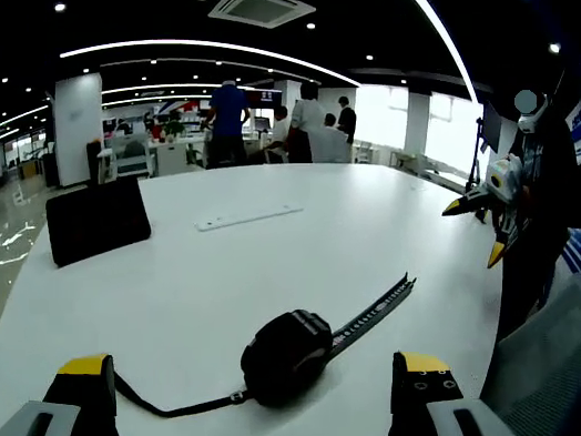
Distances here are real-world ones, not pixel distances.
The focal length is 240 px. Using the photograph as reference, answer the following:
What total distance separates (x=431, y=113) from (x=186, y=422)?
6187 millimetres

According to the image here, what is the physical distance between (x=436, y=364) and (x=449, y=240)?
0.661m

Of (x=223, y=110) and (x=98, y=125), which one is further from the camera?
(x=98, y=125)

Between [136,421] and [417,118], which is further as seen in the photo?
[417,118]

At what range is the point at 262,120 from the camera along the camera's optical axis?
12.514 ft

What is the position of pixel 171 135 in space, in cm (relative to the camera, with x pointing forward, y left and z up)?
(303.5, 171.9, 126.6)

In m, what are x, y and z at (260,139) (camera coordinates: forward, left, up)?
(3.413, 0.437, 1.197)

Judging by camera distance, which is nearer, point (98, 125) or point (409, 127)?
point (98, 125)

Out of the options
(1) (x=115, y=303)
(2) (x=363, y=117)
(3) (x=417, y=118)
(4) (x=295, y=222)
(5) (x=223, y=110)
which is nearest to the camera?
(1) (x=115, y=303)

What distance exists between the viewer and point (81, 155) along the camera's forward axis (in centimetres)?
356.7

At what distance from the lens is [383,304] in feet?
1.013

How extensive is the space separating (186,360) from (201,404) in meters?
0.059

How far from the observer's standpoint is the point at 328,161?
5.743 feet

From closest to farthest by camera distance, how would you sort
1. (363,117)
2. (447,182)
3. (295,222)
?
(295,222), (447,182), (363,117)

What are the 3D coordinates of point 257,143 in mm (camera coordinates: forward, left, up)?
(3415, 471, 1127)

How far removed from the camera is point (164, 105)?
544.1 centimetres

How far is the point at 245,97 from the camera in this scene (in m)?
2.824

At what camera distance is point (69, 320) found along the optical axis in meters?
0.193

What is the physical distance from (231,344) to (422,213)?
817mm

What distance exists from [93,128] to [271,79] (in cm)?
535.0

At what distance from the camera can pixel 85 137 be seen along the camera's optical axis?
3.556 meters

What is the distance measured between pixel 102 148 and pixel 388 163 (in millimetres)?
6633

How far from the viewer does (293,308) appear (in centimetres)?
30.1
